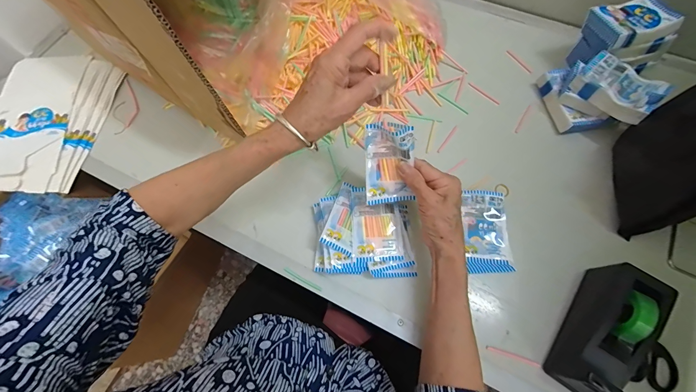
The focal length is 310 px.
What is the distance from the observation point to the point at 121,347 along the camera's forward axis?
288mm

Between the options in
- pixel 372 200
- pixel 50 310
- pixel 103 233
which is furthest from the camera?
pixel 372 200

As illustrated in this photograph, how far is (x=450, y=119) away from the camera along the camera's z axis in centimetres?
51.3

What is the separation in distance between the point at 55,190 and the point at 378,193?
1.655ft

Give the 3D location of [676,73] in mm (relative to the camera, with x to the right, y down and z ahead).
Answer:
(573, -213, 538)

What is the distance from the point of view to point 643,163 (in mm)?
419

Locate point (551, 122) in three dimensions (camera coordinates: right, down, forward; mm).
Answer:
(332, -120, 503)

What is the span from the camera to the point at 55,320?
213 millimetres

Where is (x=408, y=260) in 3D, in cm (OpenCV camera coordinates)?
(8.3, 8.8, 41.9)

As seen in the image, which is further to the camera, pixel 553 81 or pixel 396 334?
pixel 553 81

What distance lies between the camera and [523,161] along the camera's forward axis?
1.668ft

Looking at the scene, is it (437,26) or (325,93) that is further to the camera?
(437,26)

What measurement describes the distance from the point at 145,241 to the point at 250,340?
0.723 feet

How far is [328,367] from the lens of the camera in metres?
0.406

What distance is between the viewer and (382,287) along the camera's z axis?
422 millimetres

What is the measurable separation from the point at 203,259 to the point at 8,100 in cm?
70.5

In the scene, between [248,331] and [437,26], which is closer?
[248,331]

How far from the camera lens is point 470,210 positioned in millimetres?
439

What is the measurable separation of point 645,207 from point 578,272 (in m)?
0.116

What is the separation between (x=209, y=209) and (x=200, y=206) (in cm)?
1.8

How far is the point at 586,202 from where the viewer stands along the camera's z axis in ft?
1.514

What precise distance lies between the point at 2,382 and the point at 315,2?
23.02 inches

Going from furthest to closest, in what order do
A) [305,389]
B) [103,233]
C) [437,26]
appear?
[437,26]
[305,389]
[103,233]
